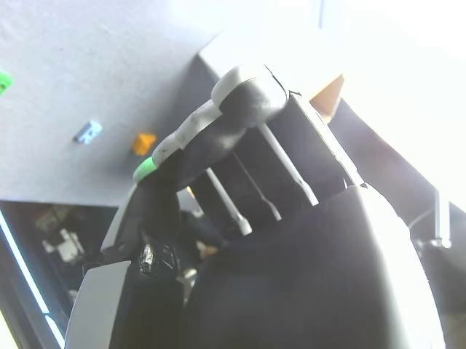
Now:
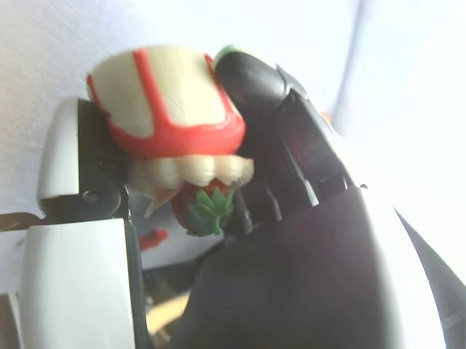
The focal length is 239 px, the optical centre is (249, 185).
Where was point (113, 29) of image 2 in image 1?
out of view
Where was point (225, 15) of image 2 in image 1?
out of view
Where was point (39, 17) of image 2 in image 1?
out of view
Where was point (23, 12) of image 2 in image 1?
out of view
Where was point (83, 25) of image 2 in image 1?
out of view
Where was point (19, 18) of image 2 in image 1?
out of view
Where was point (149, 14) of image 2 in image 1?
out of view
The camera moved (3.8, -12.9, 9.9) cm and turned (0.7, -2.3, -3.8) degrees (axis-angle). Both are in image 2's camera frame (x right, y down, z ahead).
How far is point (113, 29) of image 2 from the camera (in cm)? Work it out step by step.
In image 1: out of view, so can't triangulate
Depth ≈ 15.0 cm
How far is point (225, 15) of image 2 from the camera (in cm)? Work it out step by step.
In image 1: out of view, so can't triangulate
Depth ≈ 18.7 cm
